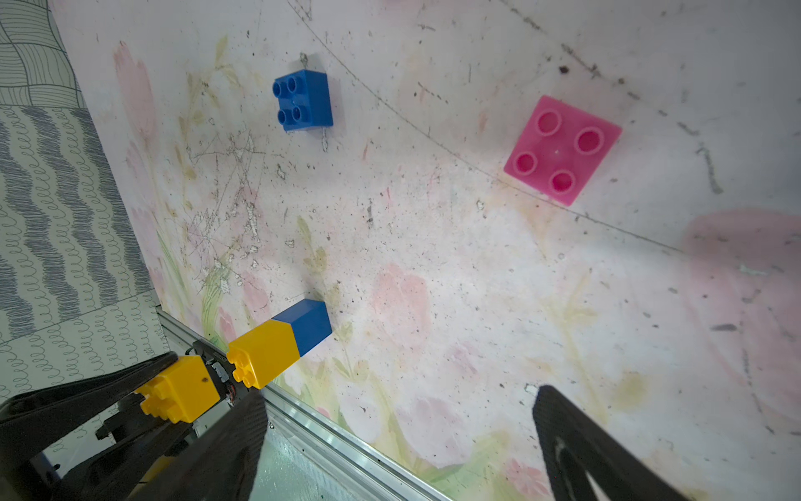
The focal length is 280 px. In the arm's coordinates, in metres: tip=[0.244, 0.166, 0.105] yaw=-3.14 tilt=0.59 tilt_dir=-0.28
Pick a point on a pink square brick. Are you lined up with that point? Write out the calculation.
Pink square brick: at (565, 141)
Going straight down, the gripper lands at: (484, 291)
Offset right in the picture ≈ 0.031 m
Offset up in the picture ≈ 0.080 m
Picture right, in the arm's axes = (cos(yaw), sin(yaw)) = (cos(-3.14), sin(-3.14)) = (-1.000, -0.002)
Picture up, in the arm's axes = (-sin(yaw), cos(yaw)) = (0.002, -1.000)
Move = offset right × picture right + offset up × picture up = 0.031 × (-1.000, -0.002) + 0.080 × (0.002, -1.000) = (-0.031, -0.080) m
Target = tip + move = (0.244, 0.166) + (-0.031, -0.080) = (0.213, 0.086) m
Length of the move = √((-0.031)² + (-0.080)²) = 0.086 m
Lined up (within 0.02 m)? 0.086 ≥ 0.02, so no
